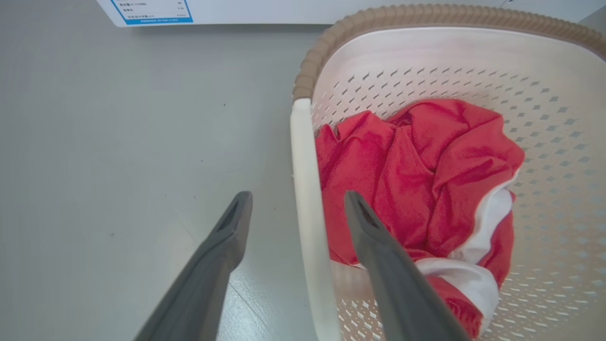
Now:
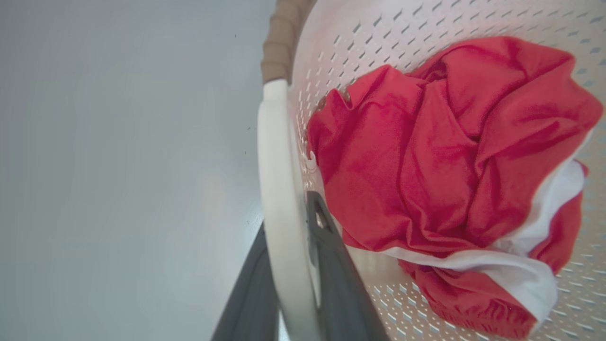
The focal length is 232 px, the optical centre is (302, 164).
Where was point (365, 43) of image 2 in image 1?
[355, 92]
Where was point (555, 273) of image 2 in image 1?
[499, 281]
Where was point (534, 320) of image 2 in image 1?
[480, 316]
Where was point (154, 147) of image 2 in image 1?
[166, 155]
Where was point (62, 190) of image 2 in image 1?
[70, 184]
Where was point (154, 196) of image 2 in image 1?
[157, 199]
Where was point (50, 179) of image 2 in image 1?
[61, 172]
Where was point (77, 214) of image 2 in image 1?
[78, 208]
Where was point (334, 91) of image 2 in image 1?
[326, 125]
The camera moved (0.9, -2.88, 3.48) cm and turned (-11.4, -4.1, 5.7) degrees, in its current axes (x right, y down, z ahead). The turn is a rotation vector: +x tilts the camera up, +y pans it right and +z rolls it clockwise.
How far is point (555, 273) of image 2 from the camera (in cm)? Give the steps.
In image 1: (499, 281)
Lens distortion: too large to triangulate
Depth by eye ≈ 14.2 cm
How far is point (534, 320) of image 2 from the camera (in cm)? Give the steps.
In image 1: (480, 316)
Lens distortion: too large to triangulate
Depth by eye ≈ 12.0 cm
